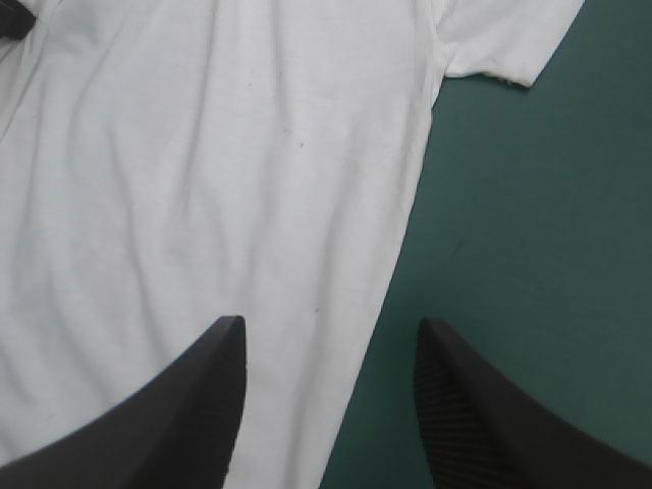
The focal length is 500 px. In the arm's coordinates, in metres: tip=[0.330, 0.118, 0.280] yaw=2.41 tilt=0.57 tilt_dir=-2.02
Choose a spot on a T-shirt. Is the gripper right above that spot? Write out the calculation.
T-shirt: at (205, 183)
Spot straight below the gripper: (379, 329)
Gap right in the picture ≈ -0.117 m
Gap up in the picture ≈ 0.094 m
Picture right, in the arm's axes = (cos(yaw), sin(yaw)) = (cos(2.41), sin(2.41)) = (-0.744, 0.668)
Picture up, in the arm's axes = (-sin(yaw), cos(yaw)) = (-0.668, -0.744)
Move = gap right · picture right + gap up · picture up = -0.117 · (-0.744, 0.668) + 0.094 · (-0.668, -0.744) = (0.024, -0.148) m
New position = tip + move = (0.330, 0.118) + (0.024, -0.148) = (0.354, -0.030) m
Length of the move = √(0.024² + (-0.148)²) = 0.150 m
Lined up (within 0.02 m)? 0.150 ≥ 0.02, so no
